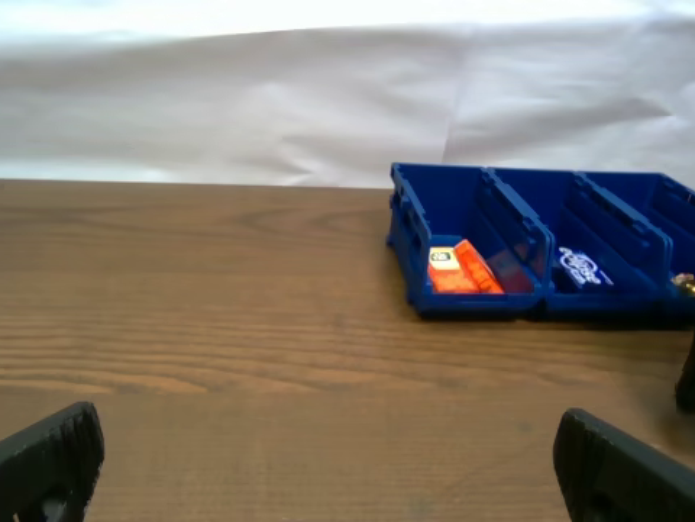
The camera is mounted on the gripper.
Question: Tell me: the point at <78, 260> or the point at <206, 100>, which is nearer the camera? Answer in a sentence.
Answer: Between the point at <78, 260> and the point at <206, 100>, the one more in the foreground is the point at <78, 260>.

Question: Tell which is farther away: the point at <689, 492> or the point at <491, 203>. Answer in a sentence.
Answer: In terms of distance to the camera, between the point at <689, 492> and the point at <491, 203> the larger belongs to the point at <491, 203>.

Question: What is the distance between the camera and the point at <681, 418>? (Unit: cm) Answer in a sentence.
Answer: Measured from the camera, the point at <681, 418> is 33.7 centimeters away.

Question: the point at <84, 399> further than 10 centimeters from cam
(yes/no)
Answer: Yes.

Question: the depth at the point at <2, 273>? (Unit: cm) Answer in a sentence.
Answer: In camera coordinates, the point at <2, 273> has a depth of 40.9 centimeters.

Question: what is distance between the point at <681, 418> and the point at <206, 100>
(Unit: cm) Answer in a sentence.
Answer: distance from the point at <681, 418> to the point at <206, 100> is roughly 54.8 centimeters

